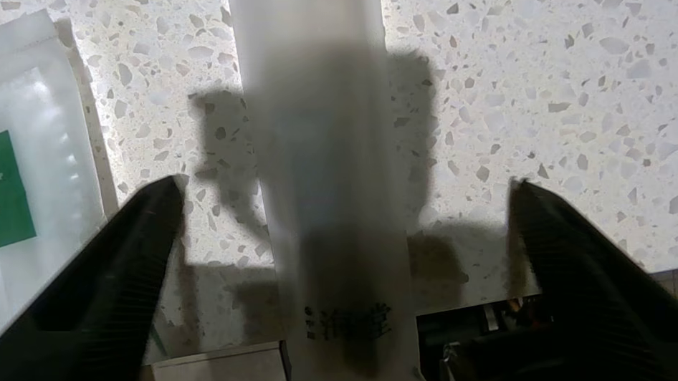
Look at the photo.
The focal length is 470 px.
depth reading for the long narrow translucent white sachet at (x=325, y=191):
11.8cm.
range to the point at (x=18, y=278):
11.5cm.
proximity winner the point at (x=127, y=323) vs the point at (x=540, y=157):
The point at (x=127, y=323).
the point at (x=47, y=69) range from camera:
11.4cm.
camera-to-point at (x=570, y=140) distance:
13.2cm.
depth to the point at (x=380, y=343):
12.0cm.
est. distance the long narrow translucent white sachet at (x=325, y=191) to the point at (x=540, y=157):
6.1cm.
the point at (x=617, y=62) z-depth:
13.1cm.
